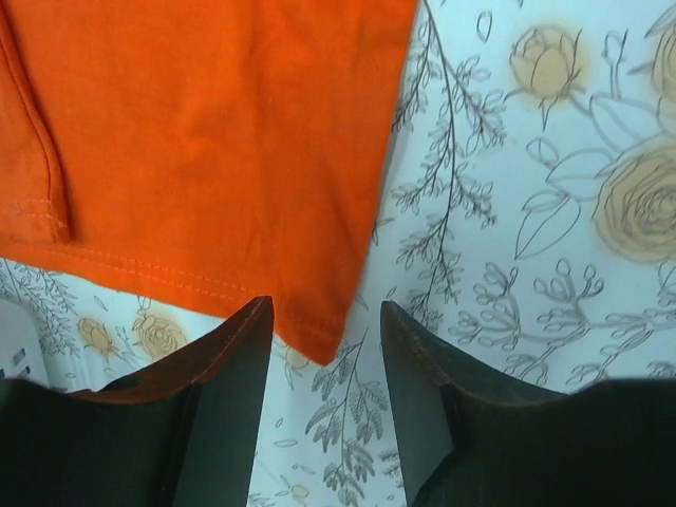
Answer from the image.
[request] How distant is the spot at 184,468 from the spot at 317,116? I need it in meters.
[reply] 0.107
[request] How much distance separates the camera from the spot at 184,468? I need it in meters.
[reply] 0.062
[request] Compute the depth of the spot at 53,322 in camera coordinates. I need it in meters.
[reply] 0.209
